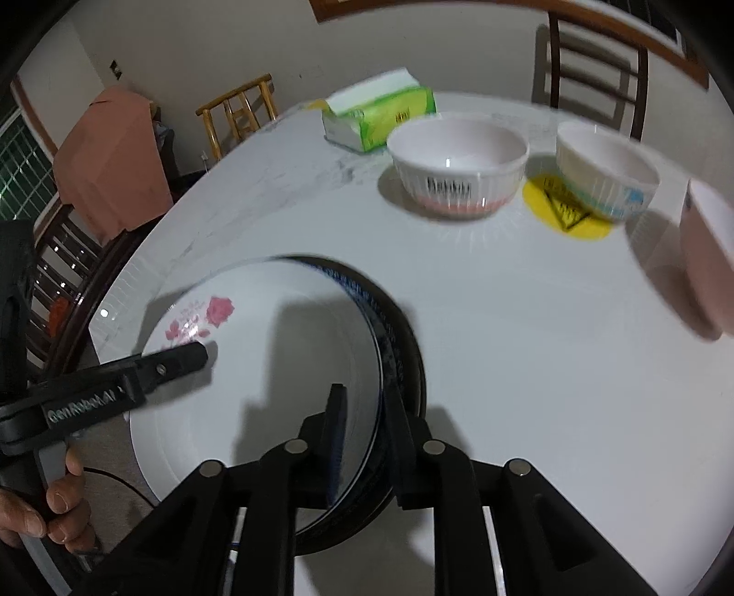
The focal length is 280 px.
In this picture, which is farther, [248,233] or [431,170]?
[248,233]

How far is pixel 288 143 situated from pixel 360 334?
417mm

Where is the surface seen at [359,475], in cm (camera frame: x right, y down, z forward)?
(-0.1, 6.7, 10.6)

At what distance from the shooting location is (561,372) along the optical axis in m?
0.137

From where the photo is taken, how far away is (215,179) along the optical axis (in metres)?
0.416

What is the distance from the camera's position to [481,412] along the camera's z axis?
0.462 feet

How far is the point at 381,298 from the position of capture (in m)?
0.164

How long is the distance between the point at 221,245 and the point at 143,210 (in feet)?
6.366

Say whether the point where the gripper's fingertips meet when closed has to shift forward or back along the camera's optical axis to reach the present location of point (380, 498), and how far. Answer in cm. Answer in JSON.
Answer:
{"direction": "back", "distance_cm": 2.0}

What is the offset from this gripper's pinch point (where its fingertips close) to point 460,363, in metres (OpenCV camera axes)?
(0.057, -0.009, 0.029)

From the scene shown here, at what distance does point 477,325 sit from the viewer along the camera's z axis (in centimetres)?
16.7

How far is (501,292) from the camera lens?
17.4 cm

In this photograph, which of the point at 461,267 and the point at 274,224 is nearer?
the point at 461,267

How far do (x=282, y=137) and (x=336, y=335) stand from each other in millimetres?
455

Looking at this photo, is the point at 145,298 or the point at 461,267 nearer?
the point at 461,267

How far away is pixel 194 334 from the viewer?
181mm

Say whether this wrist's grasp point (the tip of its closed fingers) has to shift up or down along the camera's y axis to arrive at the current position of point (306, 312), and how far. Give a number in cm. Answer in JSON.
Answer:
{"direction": "up", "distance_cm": 3.9}

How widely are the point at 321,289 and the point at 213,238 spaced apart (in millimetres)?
220

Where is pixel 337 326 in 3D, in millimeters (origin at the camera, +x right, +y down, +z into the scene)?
(-14, 5, 163)

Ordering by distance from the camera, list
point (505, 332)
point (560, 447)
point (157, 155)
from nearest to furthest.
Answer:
point (560, 447) < point (505, 332) < point (157, 155)

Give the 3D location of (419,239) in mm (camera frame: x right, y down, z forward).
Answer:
(45, -62, 215)

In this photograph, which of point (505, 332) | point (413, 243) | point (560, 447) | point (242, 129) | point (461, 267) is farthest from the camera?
point (242, 129)

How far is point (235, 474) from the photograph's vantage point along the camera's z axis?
68 millimetres

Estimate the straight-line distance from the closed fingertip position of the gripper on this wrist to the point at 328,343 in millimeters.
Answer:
48

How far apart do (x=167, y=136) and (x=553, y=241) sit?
243.9 cm

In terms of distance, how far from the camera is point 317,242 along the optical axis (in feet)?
0.795
